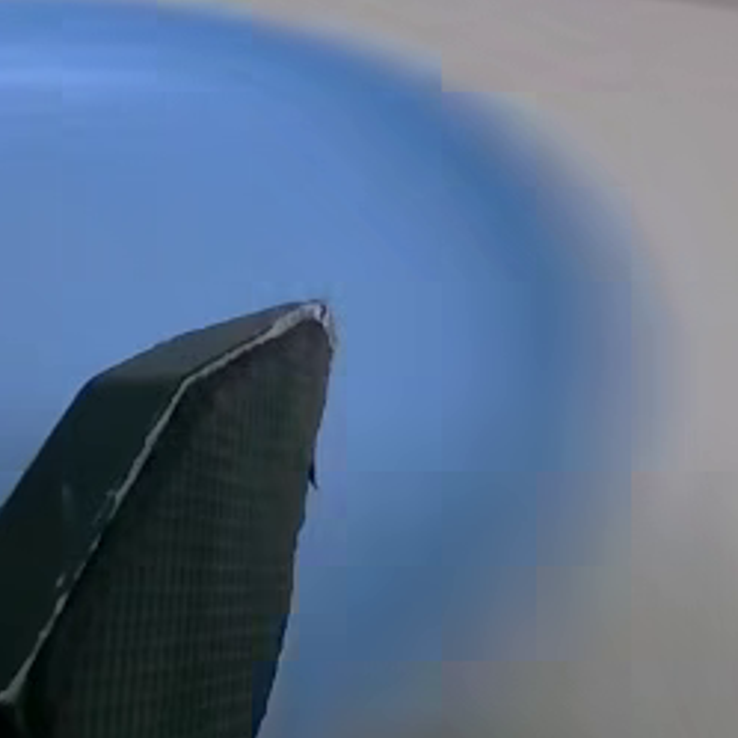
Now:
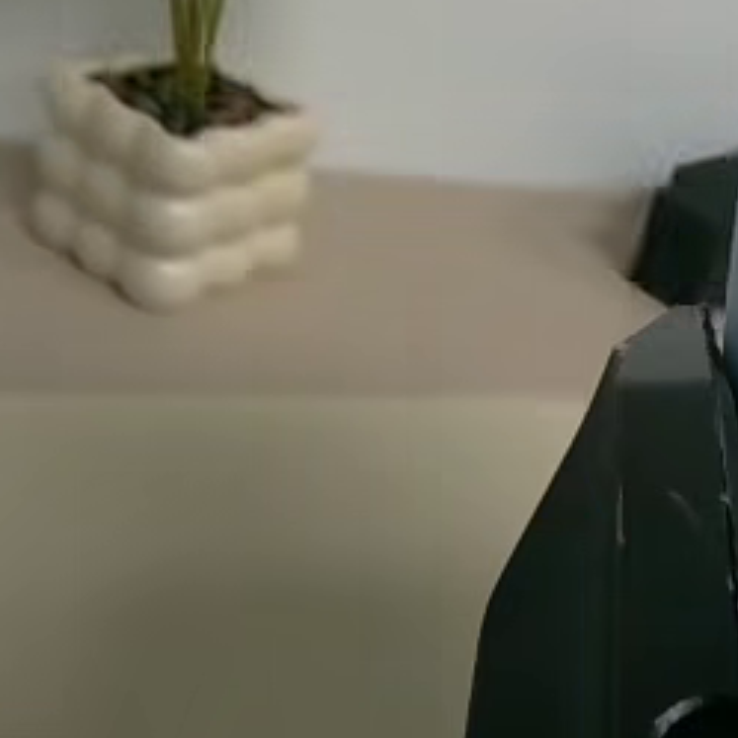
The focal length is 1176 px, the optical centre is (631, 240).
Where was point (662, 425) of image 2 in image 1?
on the gripper
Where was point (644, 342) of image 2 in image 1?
on the gripper
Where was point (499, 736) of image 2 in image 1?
on the gripper
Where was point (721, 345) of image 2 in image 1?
on the gripper
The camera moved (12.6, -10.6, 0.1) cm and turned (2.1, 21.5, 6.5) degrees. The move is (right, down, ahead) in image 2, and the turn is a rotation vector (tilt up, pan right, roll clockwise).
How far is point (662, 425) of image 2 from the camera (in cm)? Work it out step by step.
In image 1: it moves with the camera, so can't triangulate
Depth ~ 7.5 cm
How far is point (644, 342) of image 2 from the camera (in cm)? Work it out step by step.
In image 1: it moves with the camera, so can't triangulate
Depth ~ 8.5 cm
